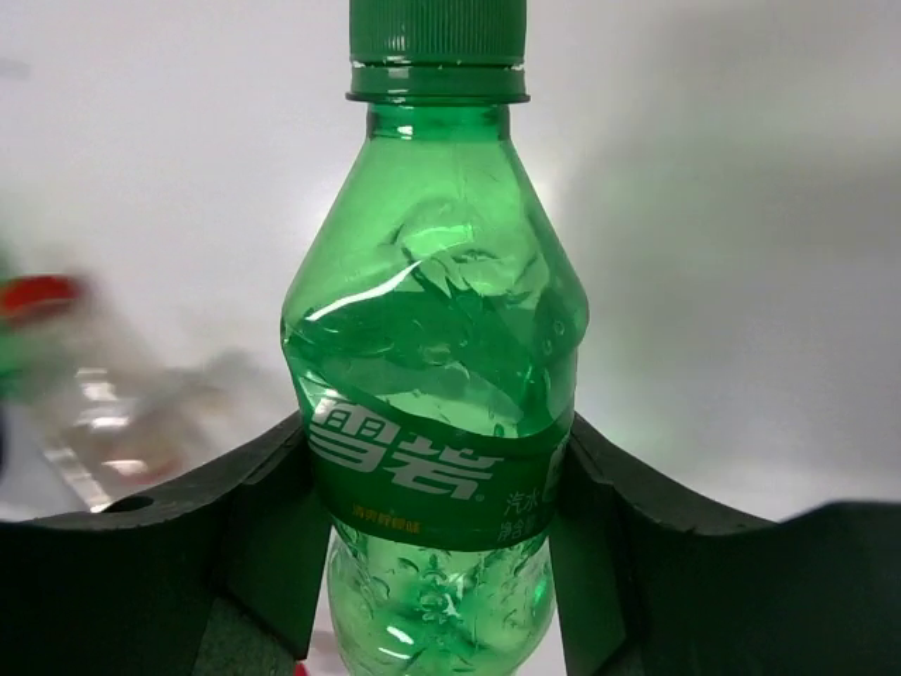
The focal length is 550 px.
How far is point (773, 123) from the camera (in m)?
0.166
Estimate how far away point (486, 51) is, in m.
0.080
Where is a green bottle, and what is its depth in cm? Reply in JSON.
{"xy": [438, 324], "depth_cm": 8.5}
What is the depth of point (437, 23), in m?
0.077
